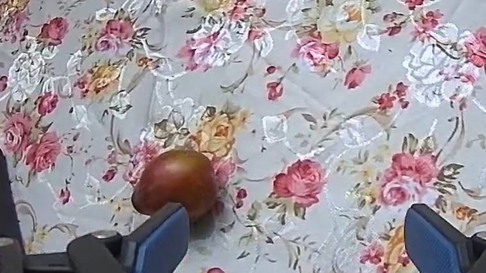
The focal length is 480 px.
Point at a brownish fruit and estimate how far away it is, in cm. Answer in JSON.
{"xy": [182, 177], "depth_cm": 20.5}
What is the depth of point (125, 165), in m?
0.242
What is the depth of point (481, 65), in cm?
22.6
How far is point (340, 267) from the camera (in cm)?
20.2
